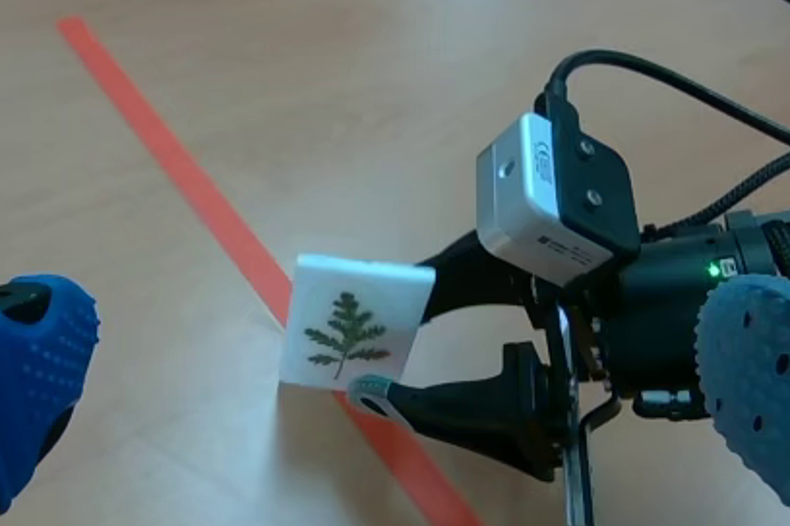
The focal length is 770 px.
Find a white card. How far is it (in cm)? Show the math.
Location: (355, 312)
Opposite edges: (290, 315), (414, 333)
Span in the image = sqrt((414 - 290)**2 + (333 - 315)**2) = 125 px
True span ~ 5.2 cm
Distance = focal length * true span / span in the image = 770 * 5.2 / 125 = 32.0 cm
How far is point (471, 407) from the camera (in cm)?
27.4
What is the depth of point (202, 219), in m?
0.417
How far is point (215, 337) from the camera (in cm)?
36.9
